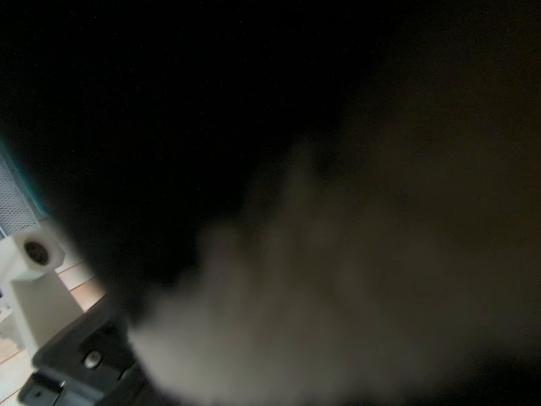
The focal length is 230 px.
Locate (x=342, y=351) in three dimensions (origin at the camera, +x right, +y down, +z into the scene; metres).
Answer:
(0.023, 0.045, 0.074)

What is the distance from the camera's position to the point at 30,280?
5.81 inches

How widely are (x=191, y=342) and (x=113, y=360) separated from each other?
8.0 cm

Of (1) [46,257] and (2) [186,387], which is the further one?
(1) [46,257]

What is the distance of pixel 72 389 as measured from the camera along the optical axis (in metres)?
0.119

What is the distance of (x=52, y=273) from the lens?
0.161m

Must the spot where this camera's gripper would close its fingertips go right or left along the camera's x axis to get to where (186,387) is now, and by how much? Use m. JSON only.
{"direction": "left", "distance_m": 0.029}

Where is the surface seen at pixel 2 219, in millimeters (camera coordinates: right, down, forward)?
(-578, 32, 495)

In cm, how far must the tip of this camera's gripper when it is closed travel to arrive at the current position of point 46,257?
17.2

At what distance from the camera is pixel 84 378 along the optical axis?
0.117 metres

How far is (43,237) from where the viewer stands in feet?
0.553

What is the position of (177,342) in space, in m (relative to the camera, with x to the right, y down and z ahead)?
(-0.033, 0.047, 0.083)

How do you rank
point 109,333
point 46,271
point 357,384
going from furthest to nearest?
1. point 46,271
2. point 109,333
3. point 357,384

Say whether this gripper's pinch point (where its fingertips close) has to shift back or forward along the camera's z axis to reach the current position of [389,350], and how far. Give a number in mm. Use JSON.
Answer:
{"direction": "back", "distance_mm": 25}

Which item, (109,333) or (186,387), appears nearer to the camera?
(186,387)

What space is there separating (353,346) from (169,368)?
0.061 meters

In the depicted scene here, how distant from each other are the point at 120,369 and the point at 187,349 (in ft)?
0.256

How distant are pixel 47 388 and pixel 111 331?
0.037 m

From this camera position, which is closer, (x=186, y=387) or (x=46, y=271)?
(x=186, y=387)

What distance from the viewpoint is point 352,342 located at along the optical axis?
0.241ft

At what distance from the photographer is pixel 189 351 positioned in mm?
80

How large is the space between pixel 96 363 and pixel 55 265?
82 mm

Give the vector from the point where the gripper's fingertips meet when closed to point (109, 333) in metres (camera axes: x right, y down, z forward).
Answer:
(-0.091, 0.018, 0.033)

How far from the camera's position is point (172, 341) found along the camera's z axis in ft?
0.273

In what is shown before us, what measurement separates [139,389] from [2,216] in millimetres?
695

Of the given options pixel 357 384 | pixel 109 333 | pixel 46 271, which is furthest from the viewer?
pixel 46 271

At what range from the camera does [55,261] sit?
0.165 metres
